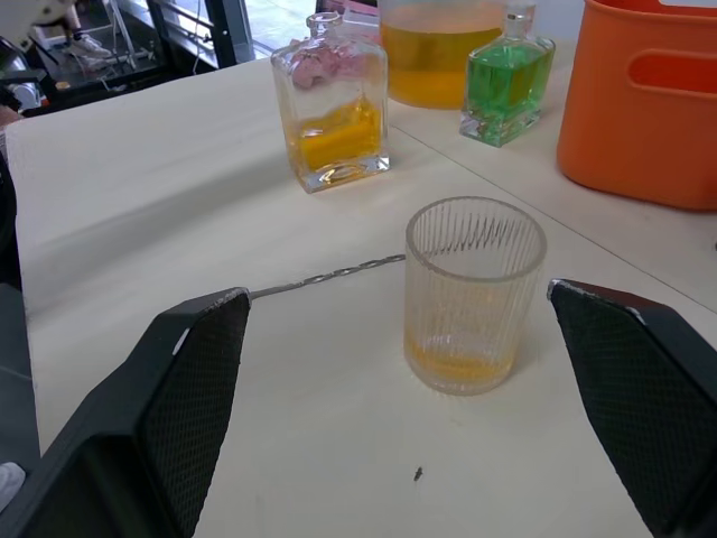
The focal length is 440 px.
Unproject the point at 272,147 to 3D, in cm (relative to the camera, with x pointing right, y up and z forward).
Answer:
(-9.7, 12.9, 49.2)

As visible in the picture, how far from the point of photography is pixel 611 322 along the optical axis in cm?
7.9

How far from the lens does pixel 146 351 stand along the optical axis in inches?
2.66

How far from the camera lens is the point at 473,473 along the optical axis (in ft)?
0.732

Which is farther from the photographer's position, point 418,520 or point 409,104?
point 409,104

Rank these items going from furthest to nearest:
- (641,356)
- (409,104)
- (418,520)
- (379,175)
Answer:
(409,104), (379,175), (418,520), (641,356)

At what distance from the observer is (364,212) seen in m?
0.398

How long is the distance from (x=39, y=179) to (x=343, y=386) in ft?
1.349

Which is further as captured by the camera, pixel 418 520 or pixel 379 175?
pixel 379 175

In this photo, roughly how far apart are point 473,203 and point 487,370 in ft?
0.305

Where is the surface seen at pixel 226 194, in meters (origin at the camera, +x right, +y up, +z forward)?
(-0.129, 0.067, 0.426)

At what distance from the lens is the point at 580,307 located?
91 millimetres

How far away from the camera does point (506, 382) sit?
262mm

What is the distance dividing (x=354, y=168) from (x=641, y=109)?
24.2 cm

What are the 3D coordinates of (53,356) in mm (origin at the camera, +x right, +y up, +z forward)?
(-203, -62, 287)

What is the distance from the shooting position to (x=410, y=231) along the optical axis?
227mm

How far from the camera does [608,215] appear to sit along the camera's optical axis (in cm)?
37.5

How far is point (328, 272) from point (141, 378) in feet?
0.904

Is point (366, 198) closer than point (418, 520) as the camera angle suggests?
No

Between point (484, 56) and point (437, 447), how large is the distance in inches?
14.88

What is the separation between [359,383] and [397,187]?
21.9 centimetres

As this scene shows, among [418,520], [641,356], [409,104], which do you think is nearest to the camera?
[641,356]

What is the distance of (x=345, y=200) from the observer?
0.414m
